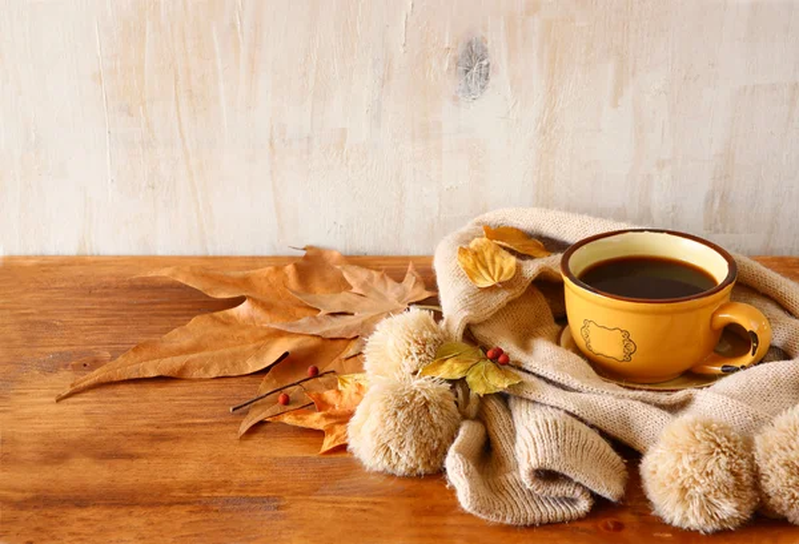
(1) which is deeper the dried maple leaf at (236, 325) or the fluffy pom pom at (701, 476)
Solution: dried maple leaf
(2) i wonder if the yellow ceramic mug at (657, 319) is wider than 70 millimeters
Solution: yep
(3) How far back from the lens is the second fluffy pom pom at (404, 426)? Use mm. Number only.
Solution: 745
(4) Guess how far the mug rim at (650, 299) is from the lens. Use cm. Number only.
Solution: 77.0
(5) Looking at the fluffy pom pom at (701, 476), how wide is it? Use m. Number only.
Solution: 0.061
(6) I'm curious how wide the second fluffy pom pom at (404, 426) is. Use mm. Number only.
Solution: 62
